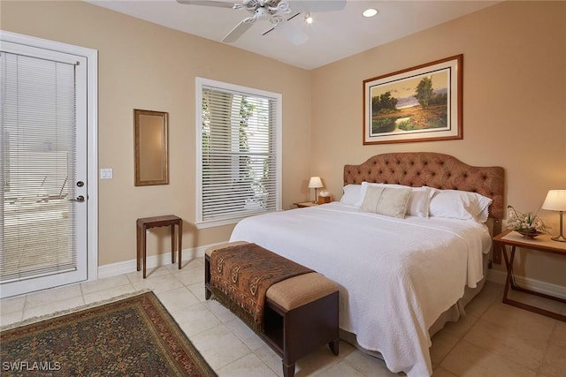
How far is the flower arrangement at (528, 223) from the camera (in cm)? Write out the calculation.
Edges: (506, 218), (546, 229)
True size ≈ 38.4 cm
Size in pixels = √((546 - 506)² + (229 - 218)²) = 41 px
Focal length ≈ 280 px
Distance = focal length · true size / size in pixels = 280 · 38.4 / 41 = 262.2 cm
